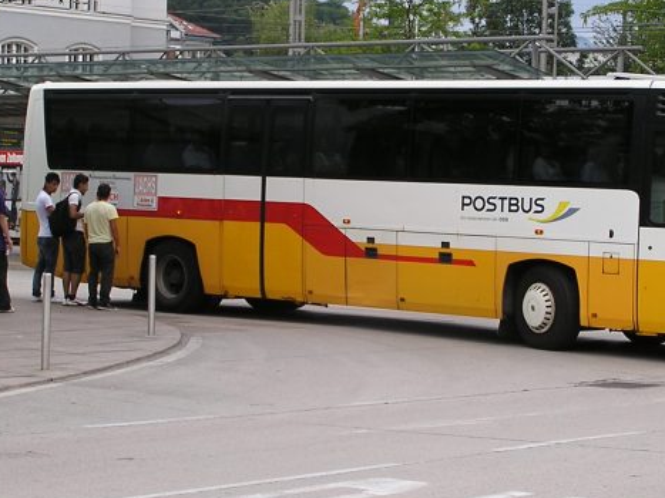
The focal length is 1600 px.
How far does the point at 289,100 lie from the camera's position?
75.6 feet

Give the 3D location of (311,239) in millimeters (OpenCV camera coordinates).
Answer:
(-301, -131, 22561)

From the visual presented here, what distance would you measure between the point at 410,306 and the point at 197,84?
5184 millimetres

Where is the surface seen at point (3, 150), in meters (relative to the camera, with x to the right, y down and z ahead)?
(-13.46, -4.05, 65.71)

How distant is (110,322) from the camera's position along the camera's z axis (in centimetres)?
2230

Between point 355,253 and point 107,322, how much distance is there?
11.7ft

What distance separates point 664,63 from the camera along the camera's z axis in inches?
2956

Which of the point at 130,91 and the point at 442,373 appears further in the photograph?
the point at 130,91

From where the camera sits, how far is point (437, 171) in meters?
21.2

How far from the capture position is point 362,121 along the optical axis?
22189mm

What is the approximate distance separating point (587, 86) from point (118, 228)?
28.0 ft

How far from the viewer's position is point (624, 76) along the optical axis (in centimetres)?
1979

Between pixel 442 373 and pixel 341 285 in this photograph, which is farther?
pixel 341 285

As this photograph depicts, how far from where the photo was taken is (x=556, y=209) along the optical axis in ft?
64.8

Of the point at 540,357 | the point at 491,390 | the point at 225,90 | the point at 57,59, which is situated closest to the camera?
the point at 491,390

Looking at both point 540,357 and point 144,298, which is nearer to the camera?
point 540,357

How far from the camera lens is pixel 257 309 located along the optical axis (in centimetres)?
2597

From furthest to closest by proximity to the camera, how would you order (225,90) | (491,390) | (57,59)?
(57,59) → (225,90) → (491,390)

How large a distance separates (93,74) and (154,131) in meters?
13.0

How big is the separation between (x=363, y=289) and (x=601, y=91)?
4555mm

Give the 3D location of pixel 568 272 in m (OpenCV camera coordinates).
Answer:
(2.93, 0.29, 19.75)

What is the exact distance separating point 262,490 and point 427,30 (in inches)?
2484

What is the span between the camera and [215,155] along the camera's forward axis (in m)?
23.9
